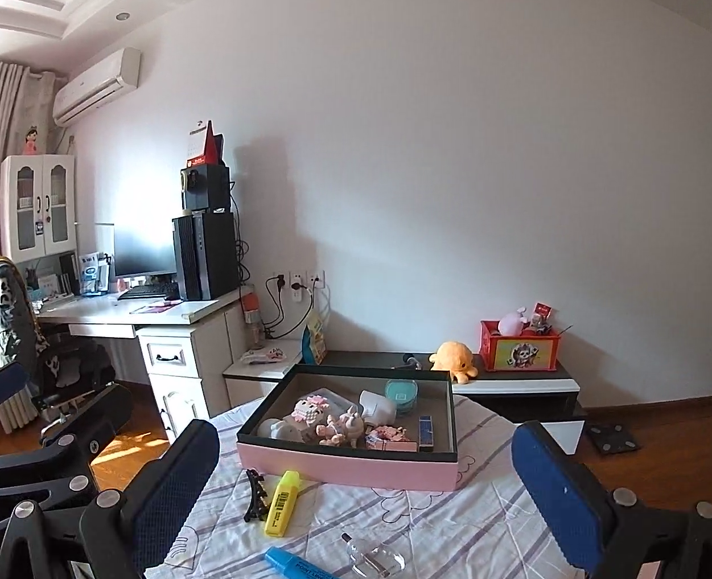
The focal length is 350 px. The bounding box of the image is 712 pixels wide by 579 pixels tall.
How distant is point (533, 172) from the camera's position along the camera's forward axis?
1403mm

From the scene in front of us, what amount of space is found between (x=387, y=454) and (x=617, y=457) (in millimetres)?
1559

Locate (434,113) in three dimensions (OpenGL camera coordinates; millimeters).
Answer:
(350, 813, -1438)

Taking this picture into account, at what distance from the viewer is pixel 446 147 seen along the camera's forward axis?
4.774 feet

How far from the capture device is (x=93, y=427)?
9.8cm

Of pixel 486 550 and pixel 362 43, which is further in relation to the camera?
pixel 362 43

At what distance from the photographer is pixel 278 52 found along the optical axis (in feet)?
4.886

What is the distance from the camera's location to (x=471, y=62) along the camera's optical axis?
1.357 metres

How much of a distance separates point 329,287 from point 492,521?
1.398m

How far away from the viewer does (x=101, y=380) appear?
58.45 inches

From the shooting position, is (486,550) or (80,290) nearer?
(486,550)

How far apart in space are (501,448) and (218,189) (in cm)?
147.8

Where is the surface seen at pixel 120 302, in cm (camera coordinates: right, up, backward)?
(-121.8, -3.7, -152.6)

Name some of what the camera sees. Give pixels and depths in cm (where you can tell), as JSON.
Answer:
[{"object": "blue highlighter", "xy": [313, 575], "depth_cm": 23.9}, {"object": "pink box", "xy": [347, 467], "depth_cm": 38.0}, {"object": "clear glass bottle", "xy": [374, 558]}, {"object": "teal round tin", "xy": [401, 393], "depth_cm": 55.0}, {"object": "yellow highlighter", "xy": [282, 504], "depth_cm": 33.6}, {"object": "black hair clip", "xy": [254, 496], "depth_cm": 35.1}]

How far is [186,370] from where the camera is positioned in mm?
1231

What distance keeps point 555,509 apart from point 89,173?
2713mm

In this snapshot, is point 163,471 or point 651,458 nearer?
point 163,471

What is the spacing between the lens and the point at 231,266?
1.574 meters
